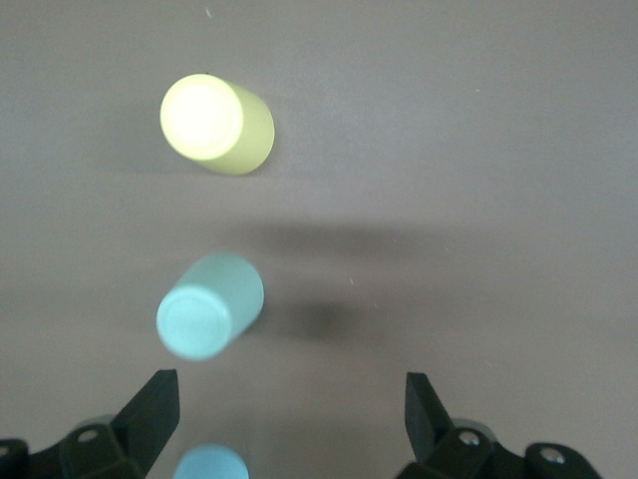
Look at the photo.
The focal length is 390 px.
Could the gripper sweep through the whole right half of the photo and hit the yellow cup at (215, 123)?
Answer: No.
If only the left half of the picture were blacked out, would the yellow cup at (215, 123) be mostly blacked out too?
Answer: Yes.
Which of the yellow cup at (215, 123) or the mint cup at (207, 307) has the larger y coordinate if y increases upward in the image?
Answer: The yellow cup.
